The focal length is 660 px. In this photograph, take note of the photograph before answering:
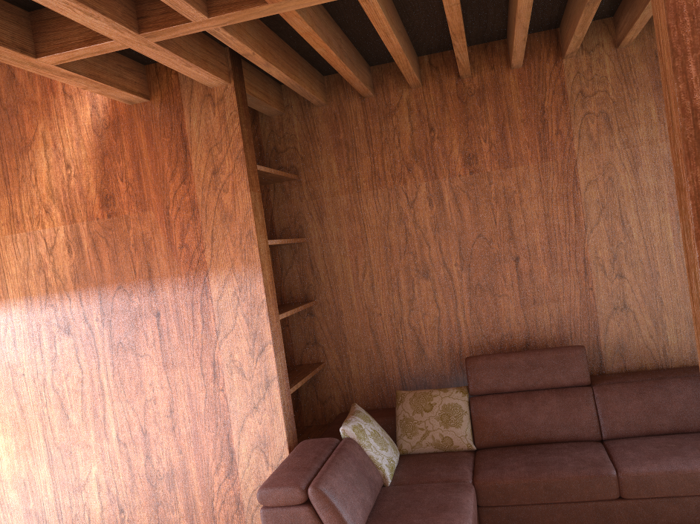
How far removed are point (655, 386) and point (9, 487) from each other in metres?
3.41

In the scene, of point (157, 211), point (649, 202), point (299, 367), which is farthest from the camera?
point (299, 367)

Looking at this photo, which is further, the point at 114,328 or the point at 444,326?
the point at 444,326

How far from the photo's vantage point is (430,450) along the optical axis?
11.3 feet

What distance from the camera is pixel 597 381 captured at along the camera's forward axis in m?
3.47

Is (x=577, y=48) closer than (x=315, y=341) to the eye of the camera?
Yes

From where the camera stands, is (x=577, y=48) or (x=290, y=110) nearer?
(x=577, y=48)

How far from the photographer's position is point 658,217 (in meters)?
3.53

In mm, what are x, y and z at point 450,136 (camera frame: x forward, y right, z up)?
(3745, 572, 715)

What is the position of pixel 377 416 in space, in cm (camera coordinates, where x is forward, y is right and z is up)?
(374, 16, -88)

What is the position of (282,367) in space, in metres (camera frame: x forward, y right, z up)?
(3.22, -0.33, -0.51)

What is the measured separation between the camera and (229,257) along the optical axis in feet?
10.4

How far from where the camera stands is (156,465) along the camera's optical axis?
10.9ft

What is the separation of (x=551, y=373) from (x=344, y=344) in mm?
1196

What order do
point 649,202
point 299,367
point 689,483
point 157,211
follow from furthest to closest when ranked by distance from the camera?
point 299,367 > point 649,202 > point 157,211 > point 689,483

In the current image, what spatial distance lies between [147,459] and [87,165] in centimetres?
152

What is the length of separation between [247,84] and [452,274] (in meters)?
1.54

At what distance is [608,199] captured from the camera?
358 cm

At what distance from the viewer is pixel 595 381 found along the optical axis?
348 cm

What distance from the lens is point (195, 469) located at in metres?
3.27

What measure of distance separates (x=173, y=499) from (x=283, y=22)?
7.73 feet

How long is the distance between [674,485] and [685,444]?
29 centimetres

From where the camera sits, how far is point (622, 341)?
11.8 feet
